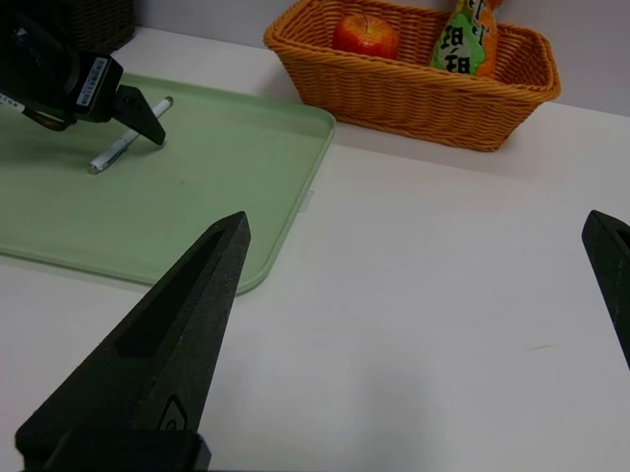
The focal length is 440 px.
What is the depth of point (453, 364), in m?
0.280
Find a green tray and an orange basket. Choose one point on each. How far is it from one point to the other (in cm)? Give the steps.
Green tray: at (113, 223), depth: about 32.8 cm
Orange basket: at (392, 96), depth: about 43.4 cm
Difference across the image: about 25.3 cm
Depth difference = 43.4 - 32.8 = 10.6 cm
Total distance = sqrt(difference across the image^2 + depth difference^2) = sqrt(25.3^2 + 10.6^2) = 27.4 cm
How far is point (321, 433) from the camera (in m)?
0.237
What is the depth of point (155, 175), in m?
0.376
